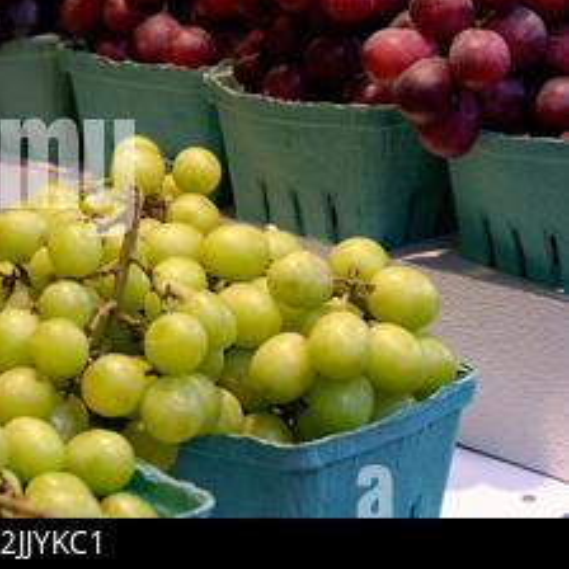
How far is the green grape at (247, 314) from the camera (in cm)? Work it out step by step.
Edge pixels: (234, 283), (255, 348)
Real size: about 2.3 cm
Size in pixels = sqrt((255 - 234)^2 + (348 - 283)^2) = 68 px
Focal length: about 3090 px
Distance = focal length * real size / size in pixels = 3090 * 2.3 / 68 = 104.5 cm
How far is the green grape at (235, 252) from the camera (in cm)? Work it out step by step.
Edge pixels: (200, 252), (270, 252)
Real size: about 2.4 cm
Size in pixels = 270 - 200 = 70 px
Distance = focal length * real size / size in pixels = 3090 * 2.4 / 70 = 105.9 cm
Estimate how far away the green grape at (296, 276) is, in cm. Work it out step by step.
Edge pixels: (266, 279), (334, 279)
Real size: about 2.3 cm
Size in pixels = 334 - 266 = 68 px
Distance = focal length * real size / size in pixels = 3090 * 2.3 / 68 = 104.5 cm
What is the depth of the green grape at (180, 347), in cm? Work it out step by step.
Edge pixels: (143, 343), (209, 343)
Real size: about 2.1 cm
Size in pixels = 209 - 143 = 66 px
Distance = focal length * real size / size in pixels = 3090 * 2.1 / 66 = 98.3 cm
